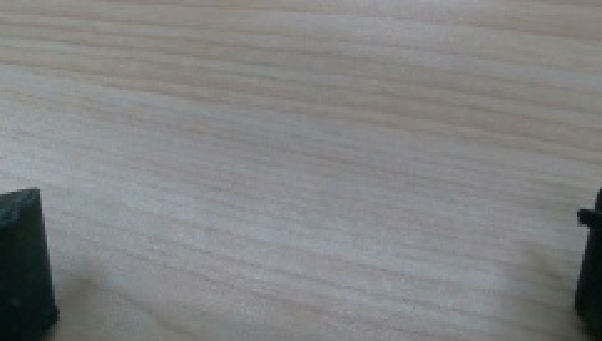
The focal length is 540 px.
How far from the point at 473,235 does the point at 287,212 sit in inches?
1.41

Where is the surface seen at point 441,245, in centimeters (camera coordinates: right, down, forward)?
(2.6, 1.4, 10.4)

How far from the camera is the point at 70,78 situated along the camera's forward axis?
0.381 ft

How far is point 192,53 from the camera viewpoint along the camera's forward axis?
121 millimetres

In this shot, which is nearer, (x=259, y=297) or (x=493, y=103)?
(x=259, y=297)

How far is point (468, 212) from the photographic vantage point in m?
0.107

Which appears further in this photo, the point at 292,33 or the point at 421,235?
the point at 292,33

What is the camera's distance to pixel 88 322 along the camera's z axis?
9.3 centimetres

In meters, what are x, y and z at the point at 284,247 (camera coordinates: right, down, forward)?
(-0.003, 0.015, 0.102)

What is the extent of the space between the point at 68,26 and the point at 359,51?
6.8 cm

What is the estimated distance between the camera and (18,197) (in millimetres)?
75

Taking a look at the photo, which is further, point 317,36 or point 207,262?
point 317,36

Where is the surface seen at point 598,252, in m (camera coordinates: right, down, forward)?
(0.044, 0.012, 0.082)

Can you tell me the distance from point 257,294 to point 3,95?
0.070 metres

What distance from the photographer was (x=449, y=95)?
119mm

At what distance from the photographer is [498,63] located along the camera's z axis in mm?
124

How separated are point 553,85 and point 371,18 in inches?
1.68

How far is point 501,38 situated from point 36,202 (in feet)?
0.343

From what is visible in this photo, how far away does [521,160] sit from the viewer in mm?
113

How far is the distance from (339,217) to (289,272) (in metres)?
0.015

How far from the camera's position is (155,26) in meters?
0.124
